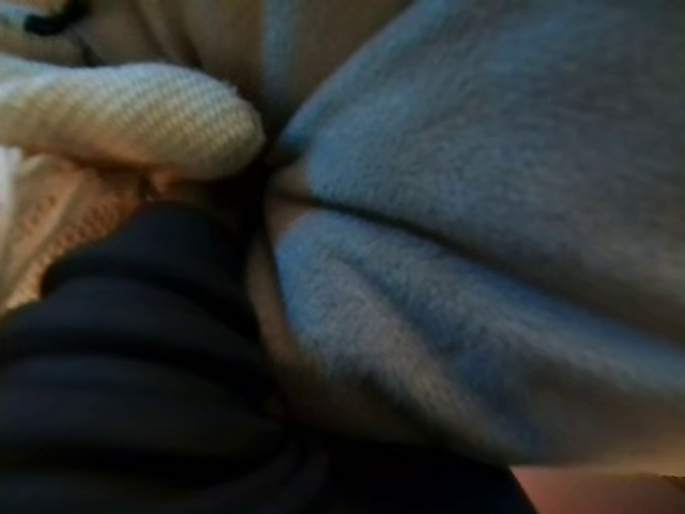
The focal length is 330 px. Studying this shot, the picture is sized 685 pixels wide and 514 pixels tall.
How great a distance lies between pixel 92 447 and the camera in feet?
0.14

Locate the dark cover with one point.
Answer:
(128,353)
